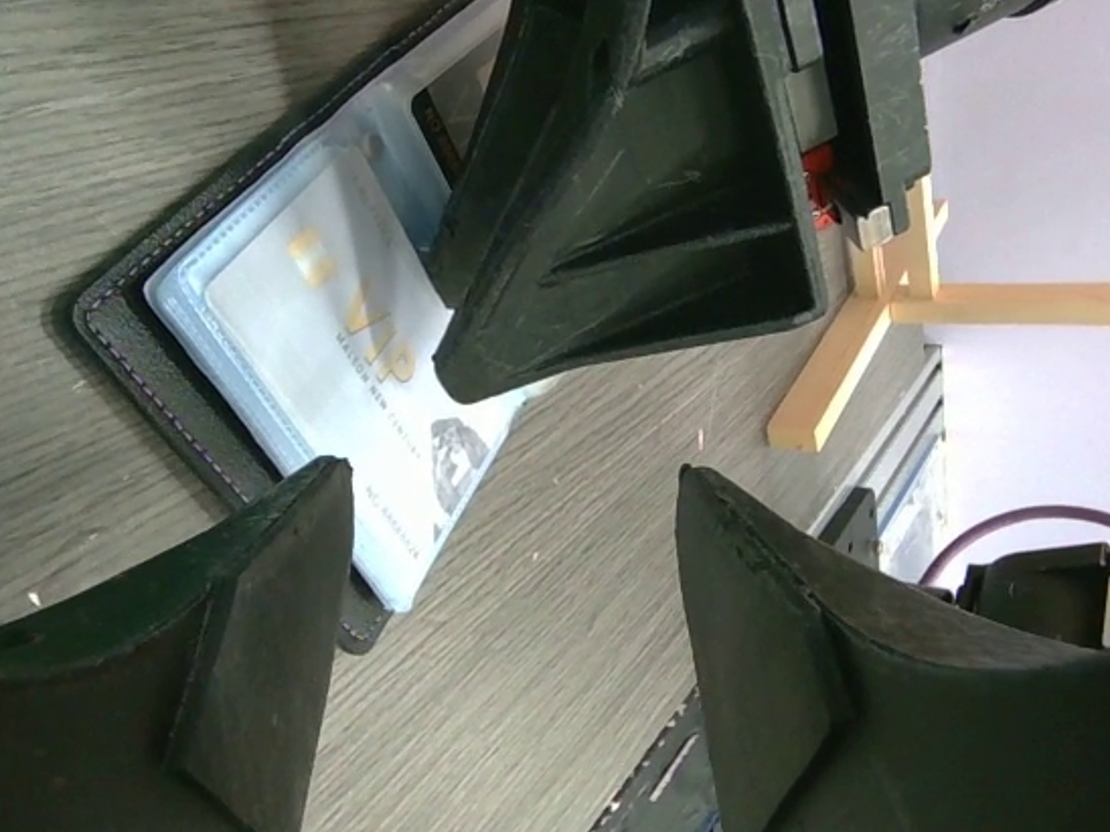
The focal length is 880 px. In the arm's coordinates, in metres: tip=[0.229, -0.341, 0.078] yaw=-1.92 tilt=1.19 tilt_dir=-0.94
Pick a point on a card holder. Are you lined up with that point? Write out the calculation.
Card holder: pixel (142, 355)
Spot straight below the gripper: (278, 461)
Error right in the picture: about -0.033 m
Error up in the picture: about 0.022 m
Picture right, in the arm's axes = (cos(yaw), sin(yaw)) = (cos(-1.92), sin(-1.92)) = (-0.342, -0.940)
Picture up, in the arm's axes = (-sin(yaw), cos(yaw)) = (0.940, -0.342)
Move = error right * picture right + error up * picture up = -0.033 * (-0.342, -0.940) + 0.022 * (0.940, -0.342) = (0.032, 0.023) m
Goal = tip + move = (0.229, -0.341) + (0.032, 0.023) = (0.261, -0.318) m
Length of the move = sqrt(0.032^2 + 0.023^2) = 0.039 m
Lined up (within 0.02 m)? 0.039 >= 0.02, so no
